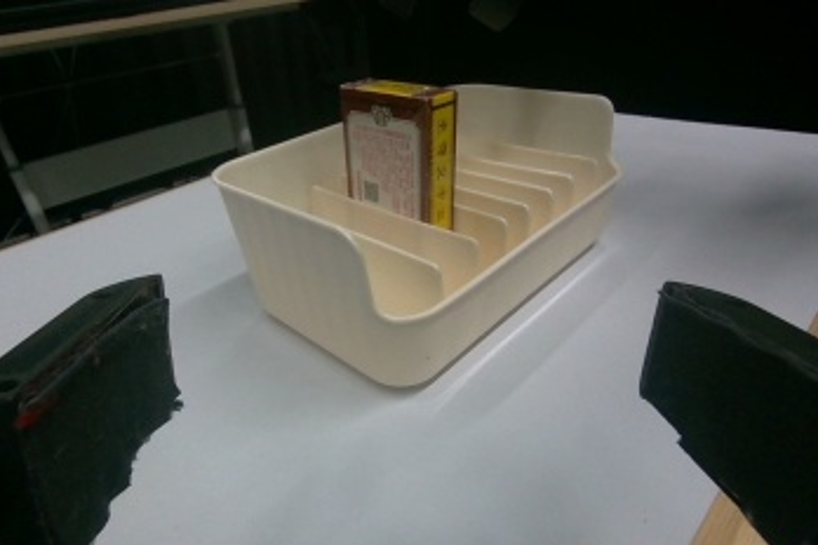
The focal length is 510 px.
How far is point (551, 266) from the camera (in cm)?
30.6
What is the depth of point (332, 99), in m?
2.078
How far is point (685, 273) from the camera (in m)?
0.316
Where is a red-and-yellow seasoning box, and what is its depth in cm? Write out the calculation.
Position in the image: (398, 113)
Edges: (395, 213), (399, 84)
Span in pixels = √((399 − 395)² + (213 − 84)²) = 129 px
True span ≈ 6.8 cm
Distance from the camera = focal length × true span / span in pixels = 510 × 6.8 / 129 = 26.9 cm
